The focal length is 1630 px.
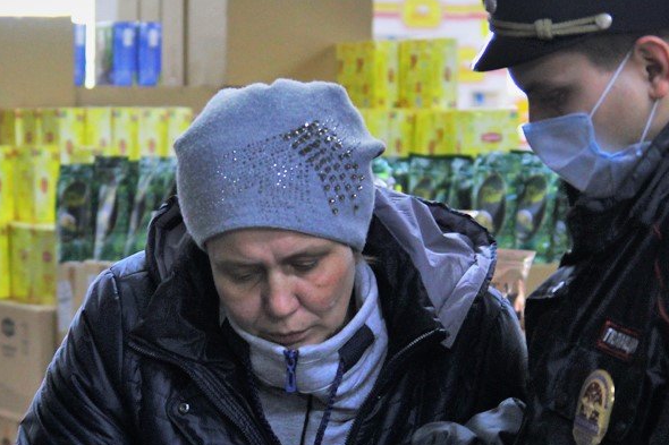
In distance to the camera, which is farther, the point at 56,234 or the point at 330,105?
the point at 56,234

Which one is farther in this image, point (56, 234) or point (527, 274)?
point (56, 234)

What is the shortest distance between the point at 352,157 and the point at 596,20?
41 centimetres

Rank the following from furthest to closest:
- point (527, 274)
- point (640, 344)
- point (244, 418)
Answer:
point (527, 274) > point (244, 418) > point (640, 344)

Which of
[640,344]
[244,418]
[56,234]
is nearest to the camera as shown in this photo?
[640,344]

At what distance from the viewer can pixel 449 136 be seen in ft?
18.9

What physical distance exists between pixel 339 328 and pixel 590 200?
0.39 metres

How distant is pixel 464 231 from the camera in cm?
208

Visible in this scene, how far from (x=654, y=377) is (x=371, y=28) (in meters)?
4.78

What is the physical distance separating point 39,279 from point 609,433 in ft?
12.9

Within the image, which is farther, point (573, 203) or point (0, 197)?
point (0, 197)

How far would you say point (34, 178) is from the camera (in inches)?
215

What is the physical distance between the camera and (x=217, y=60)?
6055 mm

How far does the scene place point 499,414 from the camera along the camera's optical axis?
1912 mm

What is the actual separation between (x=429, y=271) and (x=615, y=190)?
1.32ft

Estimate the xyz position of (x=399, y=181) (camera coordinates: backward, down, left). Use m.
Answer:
(-4.58, -0.11, -0.18)

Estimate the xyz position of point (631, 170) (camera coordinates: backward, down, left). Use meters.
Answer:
(-1.60, -0.05, -0.29)

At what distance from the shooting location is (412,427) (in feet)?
6.44

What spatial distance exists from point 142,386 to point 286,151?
351mm

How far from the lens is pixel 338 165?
1.87 m

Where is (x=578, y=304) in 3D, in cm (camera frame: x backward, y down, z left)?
(-166, 8, -25)

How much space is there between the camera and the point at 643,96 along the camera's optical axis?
1597 mm

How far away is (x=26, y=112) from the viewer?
5705mm
